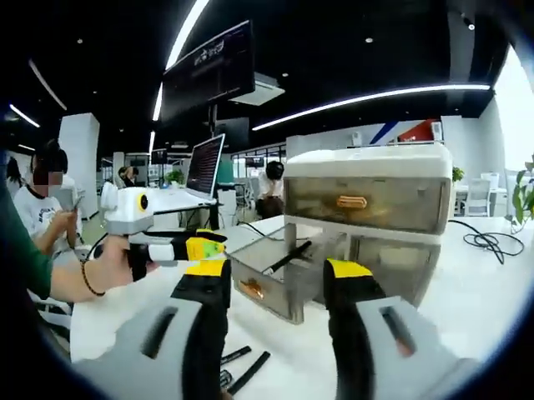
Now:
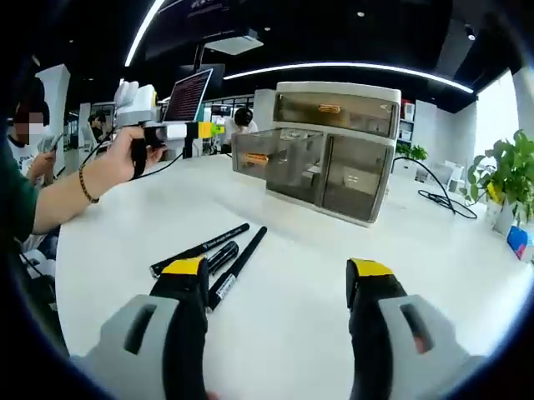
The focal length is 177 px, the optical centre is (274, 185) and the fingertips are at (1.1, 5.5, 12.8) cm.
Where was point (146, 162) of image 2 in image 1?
[146, 267]
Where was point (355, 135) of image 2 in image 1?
[388, 235]
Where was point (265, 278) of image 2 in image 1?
out of view
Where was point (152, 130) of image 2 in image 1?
[136, 246]
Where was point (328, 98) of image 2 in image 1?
[349, 183]
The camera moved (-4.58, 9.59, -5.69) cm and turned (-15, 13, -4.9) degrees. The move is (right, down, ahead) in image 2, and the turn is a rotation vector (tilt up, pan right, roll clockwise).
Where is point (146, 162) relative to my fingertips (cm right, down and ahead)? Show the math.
Match in image 1: (146, 267)
Lens distortion: too large to triangulate
Depth ≈ 21.9 cm
Right of the camera ≈ -19.9 cm
Down from the camera ≈ -3.5 cm
From the fingertips = (right, down, depth) - fingertips = (-19.9, -3.5, 21.9) - (1.1, 5.5, 12.8) = (-21.0, -9.0, 9.1) cm
Between the fingers? no
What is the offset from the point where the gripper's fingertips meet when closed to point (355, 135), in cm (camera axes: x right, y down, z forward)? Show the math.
Match in image 1: (388, 235)
Lens distortion: too large to triangulate
Depth ≈ 24.6 cm
Right of the camera ≈ 12.6 cm
Down from the camera ≈ -7.8 cm
From the fingertips = (right, down, depth) - fingertips = (12.6, -7.8, 24.6) - (1.1, 5.5, 12.8) = (11.5, -13.3, 11.8) cm
Between the fingers? no
